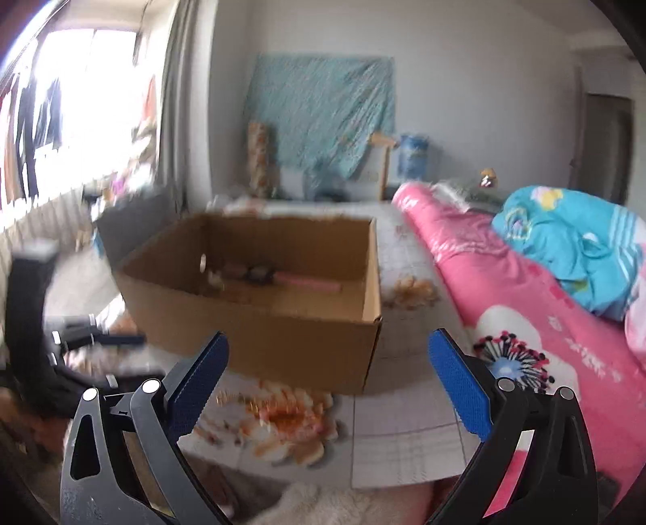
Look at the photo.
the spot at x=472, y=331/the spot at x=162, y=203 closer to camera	The spot at x=472, y=331.
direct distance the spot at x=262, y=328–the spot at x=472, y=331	0.260 m.
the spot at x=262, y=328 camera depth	0.180 m.
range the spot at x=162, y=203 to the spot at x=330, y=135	1.427 m.
